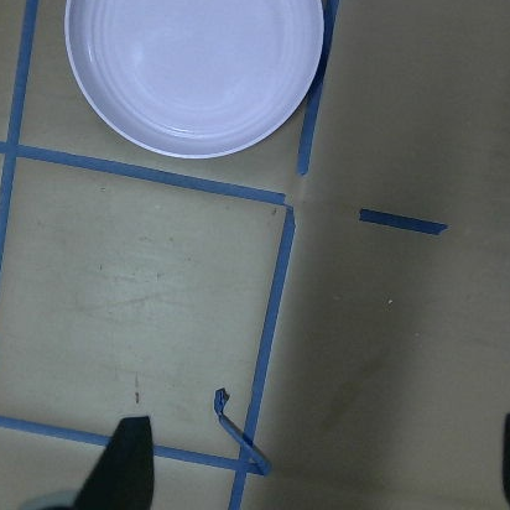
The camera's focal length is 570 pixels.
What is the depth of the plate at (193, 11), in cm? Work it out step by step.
Physical size: about 20.0 cm
Edge pixels: (66, 37), (322, 37)
Apparent size = 322 - 66 = 256 px
Distance from the camera = focal length * physical size / apparent size = 570 * 20.0 / 256 = 44.5 cm
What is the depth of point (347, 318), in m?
0.49
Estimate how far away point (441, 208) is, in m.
0.48
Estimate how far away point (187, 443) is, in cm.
51.0
